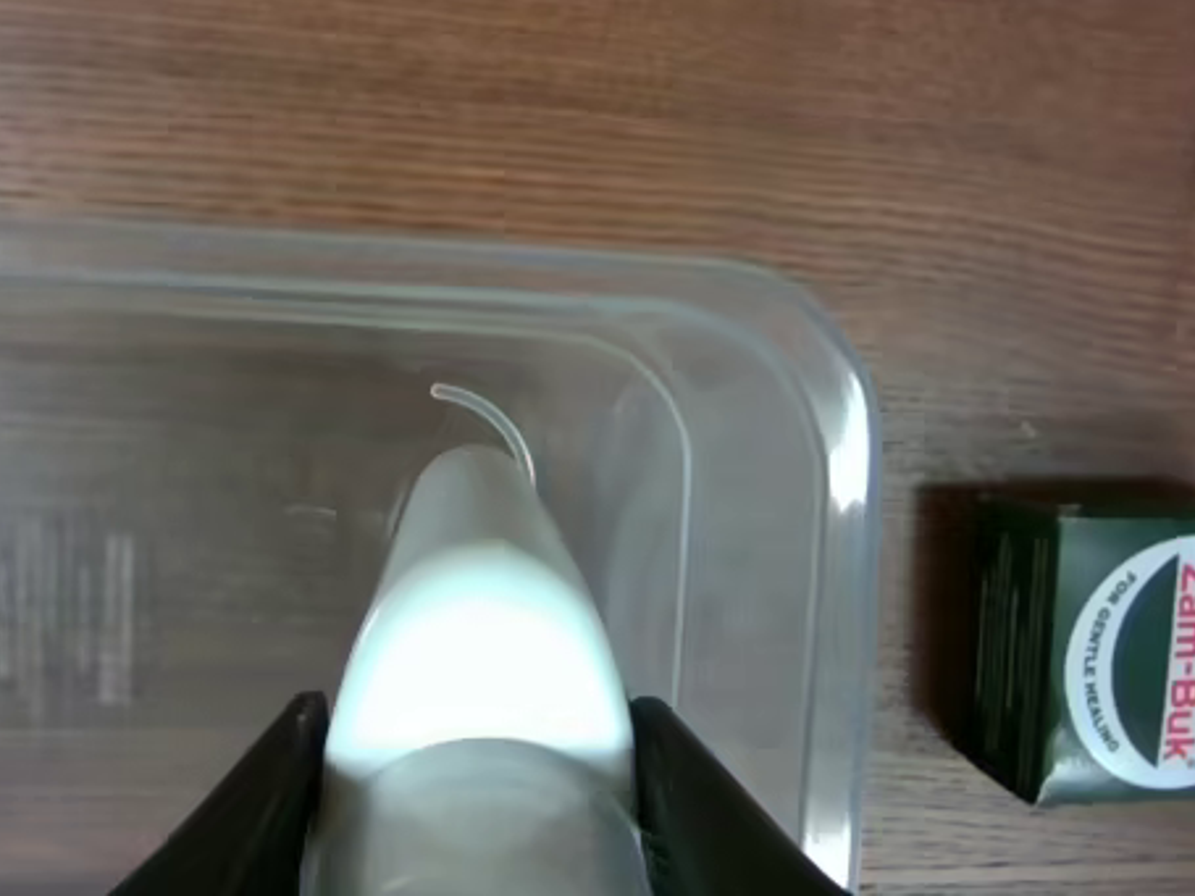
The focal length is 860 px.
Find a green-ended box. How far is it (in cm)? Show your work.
Position in the image: (1143, 608)
Edges: (1139, 798), (1142, 506)
Size in pixels = √((1142 - 1139)² + (798 - 506)²) = 292 px
Actual size ≈ 6.4 cm
Distance from the camera = focal length × actual size / size in pixels = 860 × 6.4 / 292 = 18.8 cm
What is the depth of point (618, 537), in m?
0.186
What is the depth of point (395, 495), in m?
0.181
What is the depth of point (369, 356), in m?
0.177
